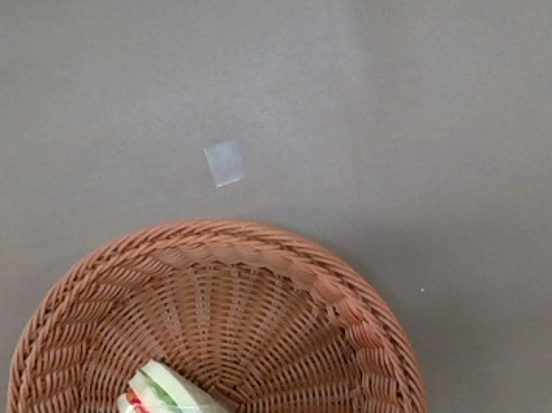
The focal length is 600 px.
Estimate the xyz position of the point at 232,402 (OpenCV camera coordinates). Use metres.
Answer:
(-0.033, 0.151, 0.448)

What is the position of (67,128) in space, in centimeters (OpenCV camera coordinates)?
(-15.6, -5.8, 45.6)

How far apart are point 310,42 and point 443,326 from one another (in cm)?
23.5

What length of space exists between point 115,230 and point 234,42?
0.164 m

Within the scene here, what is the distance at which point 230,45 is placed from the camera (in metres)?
0.452

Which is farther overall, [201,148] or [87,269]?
[201,148]

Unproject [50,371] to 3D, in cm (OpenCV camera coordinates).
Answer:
(-16.5, 12.1, 42.6)

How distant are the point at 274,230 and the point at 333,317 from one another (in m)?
0.090

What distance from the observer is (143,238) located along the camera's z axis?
1.316 ft

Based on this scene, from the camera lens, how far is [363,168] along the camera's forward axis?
0.456m

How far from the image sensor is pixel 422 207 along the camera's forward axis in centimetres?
45.7

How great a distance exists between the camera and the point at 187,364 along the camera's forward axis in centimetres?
44.4

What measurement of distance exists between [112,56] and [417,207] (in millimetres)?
250

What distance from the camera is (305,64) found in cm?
45.3

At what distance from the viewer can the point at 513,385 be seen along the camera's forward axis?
463 millimetres

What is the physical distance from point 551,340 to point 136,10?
398 mm

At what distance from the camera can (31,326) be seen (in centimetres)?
40.7

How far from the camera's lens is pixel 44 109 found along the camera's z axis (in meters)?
0.455

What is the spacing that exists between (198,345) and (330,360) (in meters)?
0.101

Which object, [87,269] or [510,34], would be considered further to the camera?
[510,34]
